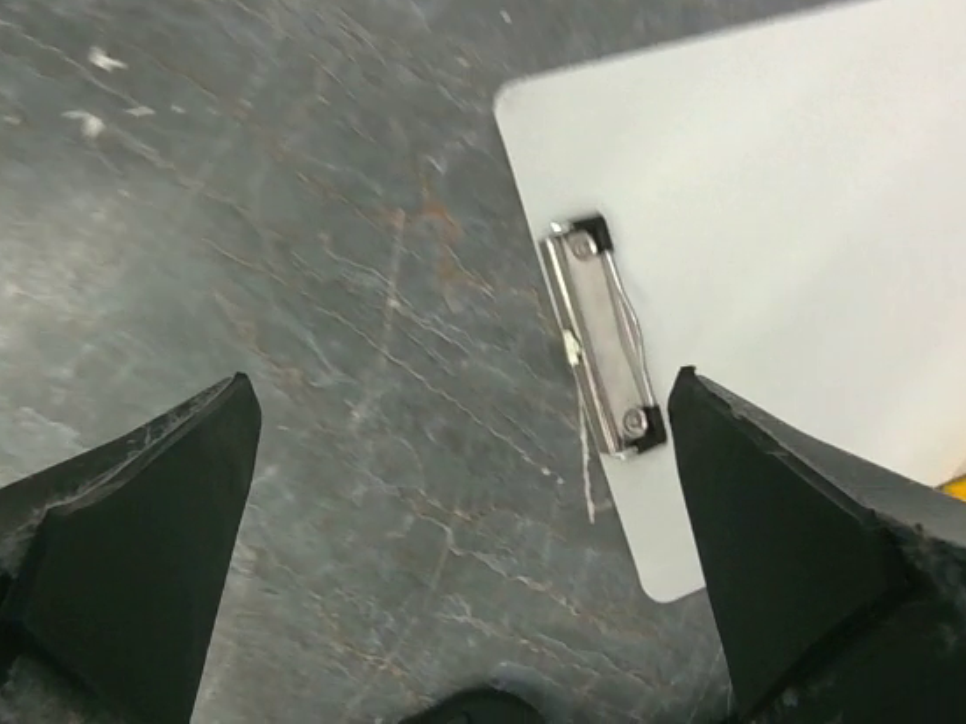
Input: Align with the clipboard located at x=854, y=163: left or right?
Output: right
Input: To get my fingers lined up with the metal clip, which way and how far do I move sideways in mm? A rough figure will do. Don't use digits.
Output: right by fifty millimetres
Input: At what distance from the camera does the metal clip appear in mm? A rough figure will do. Don't use digits.
Output: three hundred six millimetres
